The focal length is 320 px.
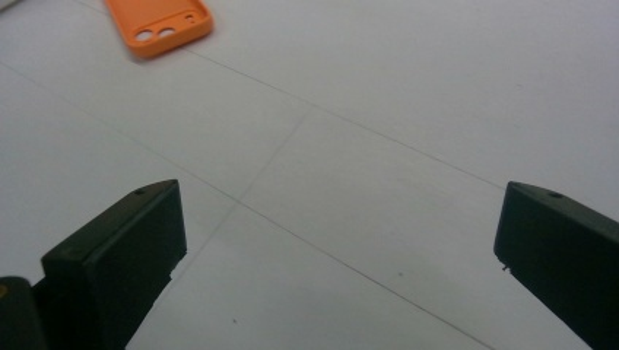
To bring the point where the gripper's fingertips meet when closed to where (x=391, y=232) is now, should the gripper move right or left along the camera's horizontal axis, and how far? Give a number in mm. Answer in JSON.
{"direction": "right", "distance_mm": 40}

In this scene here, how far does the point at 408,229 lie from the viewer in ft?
0.616

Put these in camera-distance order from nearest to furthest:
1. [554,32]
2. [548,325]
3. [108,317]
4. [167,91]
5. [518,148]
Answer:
[108,317] → [548,325] → [518,148] → [167,91] → [554,32]

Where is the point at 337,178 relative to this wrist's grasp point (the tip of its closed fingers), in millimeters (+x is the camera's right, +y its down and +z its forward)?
(10, -6, 94)

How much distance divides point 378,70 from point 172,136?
166 millimetres

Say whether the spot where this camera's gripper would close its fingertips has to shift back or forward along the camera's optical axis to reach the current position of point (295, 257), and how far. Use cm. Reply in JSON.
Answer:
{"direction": "forward", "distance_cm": 6.9}

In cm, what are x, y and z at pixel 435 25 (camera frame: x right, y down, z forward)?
(11.3, -13.3, 27.9)

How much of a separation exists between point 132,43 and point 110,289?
0.877 ft

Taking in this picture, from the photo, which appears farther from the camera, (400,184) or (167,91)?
(167,91)

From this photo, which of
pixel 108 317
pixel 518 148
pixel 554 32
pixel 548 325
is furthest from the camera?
pixel 554 32

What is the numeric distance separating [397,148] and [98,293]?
0.192 m

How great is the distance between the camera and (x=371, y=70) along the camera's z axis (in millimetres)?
254

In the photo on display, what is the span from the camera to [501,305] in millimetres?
166

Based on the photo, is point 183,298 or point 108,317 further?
point 183,298

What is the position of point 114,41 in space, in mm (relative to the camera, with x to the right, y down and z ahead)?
(-173, -120, 281)

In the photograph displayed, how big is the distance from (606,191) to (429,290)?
0.437 feet

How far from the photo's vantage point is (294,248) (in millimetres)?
184

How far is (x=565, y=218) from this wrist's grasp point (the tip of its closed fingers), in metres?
0.064

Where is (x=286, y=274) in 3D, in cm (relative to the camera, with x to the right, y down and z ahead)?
(-1.2, 5.5, 17.7)

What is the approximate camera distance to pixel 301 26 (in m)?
0.284

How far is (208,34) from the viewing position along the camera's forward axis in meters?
0.282

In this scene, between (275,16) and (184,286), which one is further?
(275,16)

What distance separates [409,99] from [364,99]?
0.111 ft

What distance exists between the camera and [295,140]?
0.729ft

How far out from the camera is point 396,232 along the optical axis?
0.187 meters

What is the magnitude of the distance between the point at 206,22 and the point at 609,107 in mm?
320

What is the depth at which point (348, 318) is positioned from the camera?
165 mm
